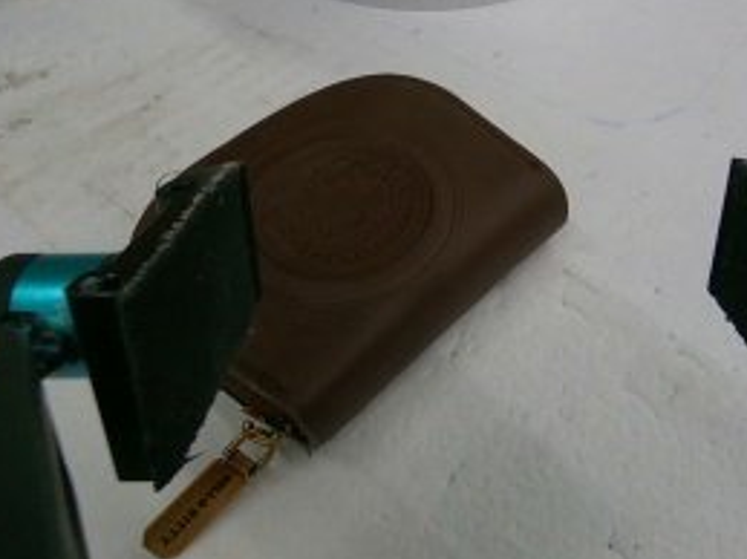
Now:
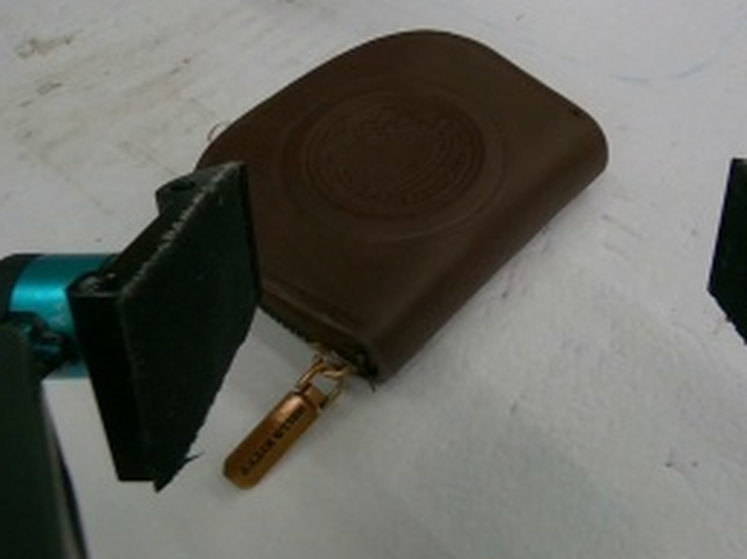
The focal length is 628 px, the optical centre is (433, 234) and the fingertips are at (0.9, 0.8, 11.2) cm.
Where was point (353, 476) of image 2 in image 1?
[279, 548]
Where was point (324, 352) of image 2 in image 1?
[254, 418]
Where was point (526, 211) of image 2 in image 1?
[475, 270]
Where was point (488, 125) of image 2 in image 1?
[441, 177]
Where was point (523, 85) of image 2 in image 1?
[482, 134]
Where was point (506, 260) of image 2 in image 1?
[452, 322]
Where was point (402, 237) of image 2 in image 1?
[340, 299]
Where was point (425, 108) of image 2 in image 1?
[378, 158]
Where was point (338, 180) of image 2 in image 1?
[282, 235]
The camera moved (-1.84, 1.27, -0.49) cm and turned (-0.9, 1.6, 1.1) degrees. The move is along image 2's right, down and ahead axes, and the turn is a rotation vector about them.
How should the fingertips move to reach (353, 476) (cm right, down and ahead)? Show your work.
Match in image 1: (279, 548)
Lens distortion: small
With the camera's turn undone = (279, 548) rotated by (0.9, -1.6, -1.1) degrees = (268, 541)
Shift in x = 268 - 353 = -85 px
Pixels from centre = 268 - 433 = -165 px
Depth = (focal length * move right - pixels from centre * move ahead) / shift = (628 * (-1.84) - (-165) * (-0.49)) / (-85) = (-1155.52 - 80.85) / (-85) = -1236.37 / (-85) = 14.5 cm
Right of the camera = (x - centre x) * depth / focal length = (353 - 433) * 14.5 / 628 = -1.8 cm
Down from the camera = (y - centre y) * depth / focal length = (476 - 234) * 14.5 / 628 = 5.6 cm
Offset = (right, down, depth) - fingertips = (-1.8, 5.6, 14.5) - (0.9, 0.8, 11.2) = (-2.7, 4.8, 3.3) cm
Between the fingers? no
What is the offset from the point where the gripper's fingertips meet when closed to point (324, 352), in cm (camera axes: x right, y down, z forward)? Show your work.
Match in image 1: (254, 418)
Lens distortion: small
With the camera's turn undone = (254, 418) rotated by (0.9, -1.6, -1.1) degrees = (239, 412)
Shift in x = 239 - 324 = -85 px
Pixels from centre = 239 - 433 = -194 px
Depth = (focal length * move right - pixels from centre * move ahead) / shift = (628 * (-1.84) - (-194) * (-0.49)) / (-85) = (-1155.52 - 95.06) / (-85) = -1250.58 / (-85) = 14.7 cm
Right of the camera = (x - centre x) * depth / focal length = (324 - 433) * 14.7 / 628 = -2.6 cm
Down from the camera = (y - centre y) * depth / focal length = (352 - 234) * 14.7 / 628 = 2.8 cm
Offset = (right, down, depth) - fingertips = (-2.6, 2.8, 14.7) - (0.9, 0.8, 11.2) = (-3.5, 2.0, 3.5) cm
Between the fingers? no
